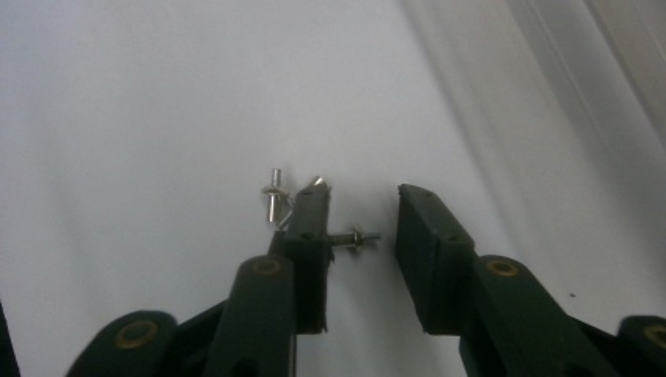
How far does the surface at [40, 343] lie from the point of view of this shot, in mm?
111 millimeters
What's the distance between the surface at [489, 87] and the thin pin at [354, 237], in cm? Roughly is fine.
7 centimeters
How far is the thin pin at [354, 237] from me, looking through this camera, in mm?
111 millimeters
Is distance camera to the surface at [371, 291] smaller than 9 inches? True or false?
true
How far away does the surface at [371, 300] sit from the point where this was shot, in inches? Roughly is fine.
4 inches
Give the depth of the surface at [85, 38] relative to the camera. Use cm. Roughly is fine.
12 centimeters
